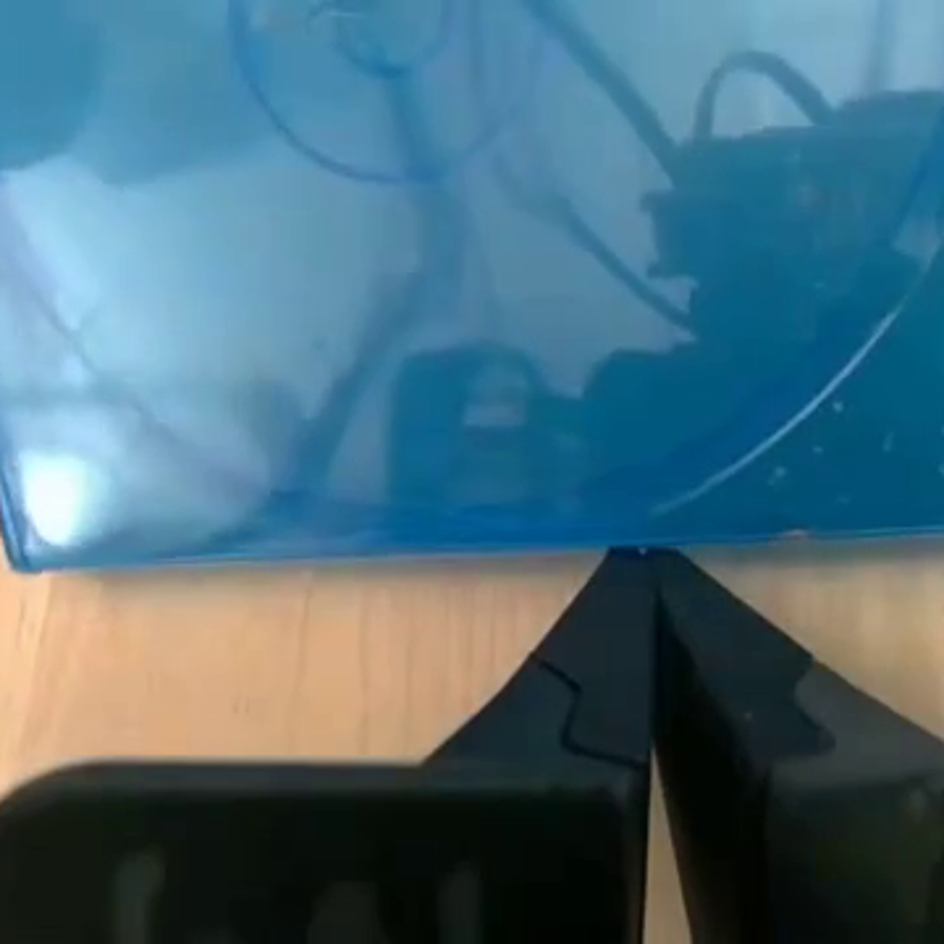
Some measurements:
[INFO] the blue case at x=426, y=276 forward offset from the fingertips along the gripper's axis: 0.6 cm
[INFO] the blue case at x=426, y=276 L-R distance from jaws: left by 2.6 cm
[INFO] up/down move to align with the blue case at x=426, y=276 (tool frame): up by 4.2 cm
